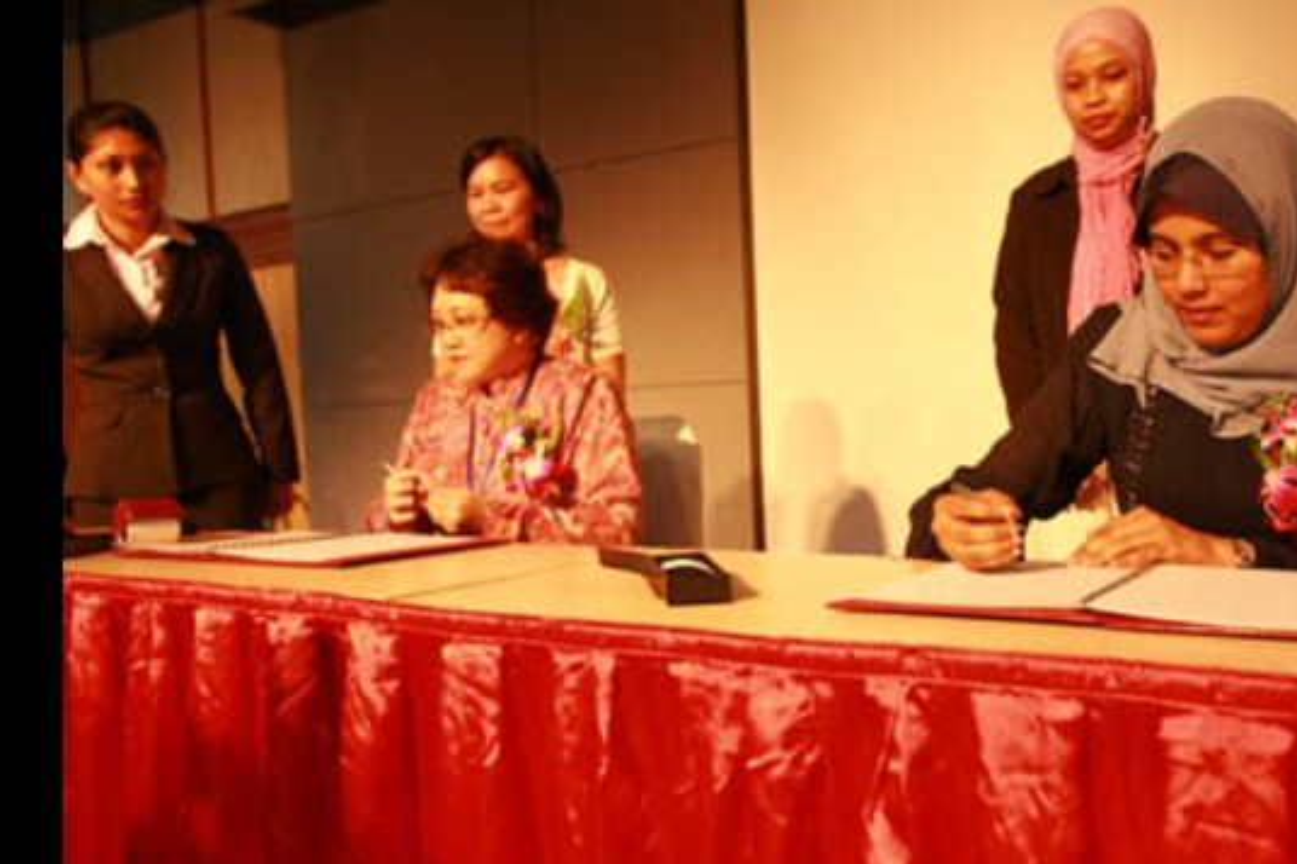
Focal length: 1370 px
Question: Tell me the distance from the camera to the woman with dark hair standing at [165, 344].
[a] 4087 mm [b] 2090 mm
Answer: [b]

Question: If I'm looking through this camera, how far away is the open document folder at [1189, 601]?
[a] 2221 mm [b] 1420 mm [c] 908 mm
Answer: [c]

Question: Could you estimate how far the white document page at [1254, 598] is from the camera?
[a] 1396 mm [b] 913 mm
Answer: [b]

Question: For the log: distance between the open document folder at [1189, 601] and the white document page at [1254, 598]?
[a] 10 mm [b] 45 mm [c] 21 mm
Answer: [b]

